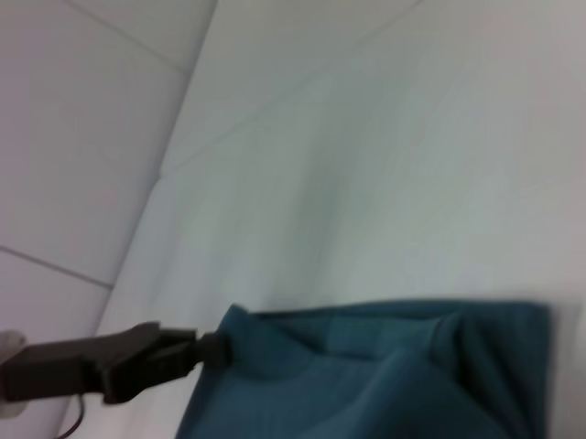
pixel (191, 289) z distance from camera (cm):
57.2
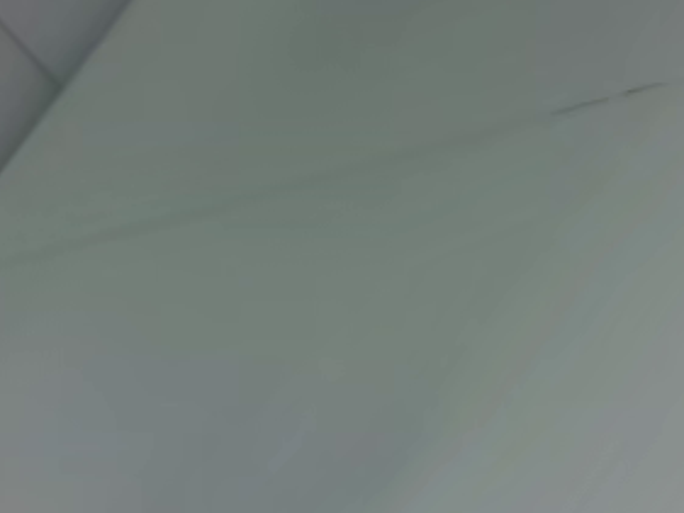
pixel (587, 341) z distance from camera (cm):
45.8
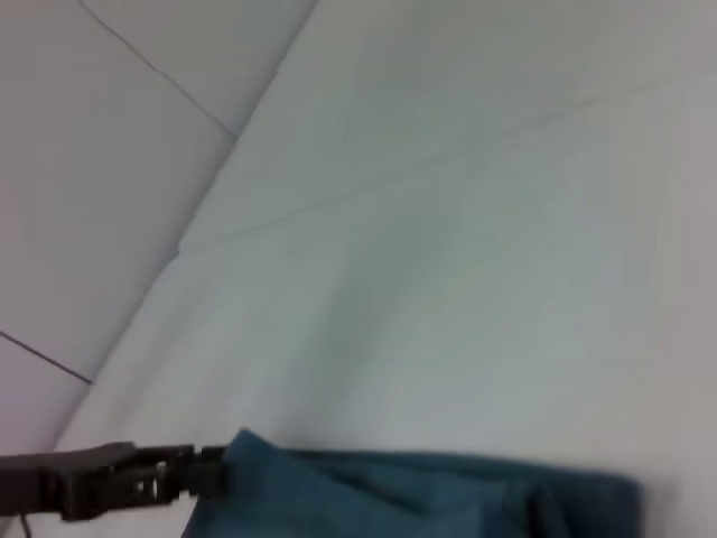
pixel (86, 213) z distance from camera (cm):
81.6
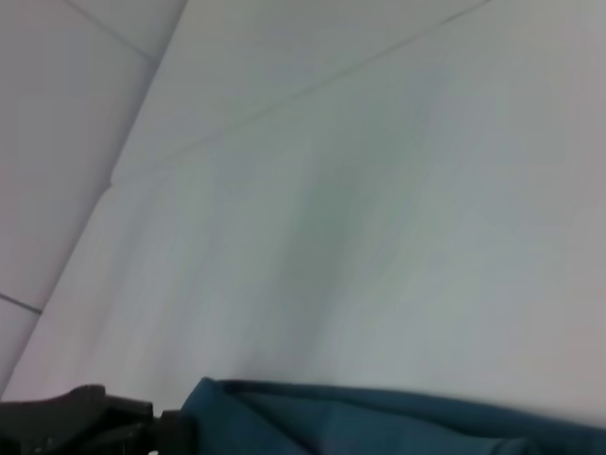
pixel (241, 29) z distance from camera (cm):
72.0
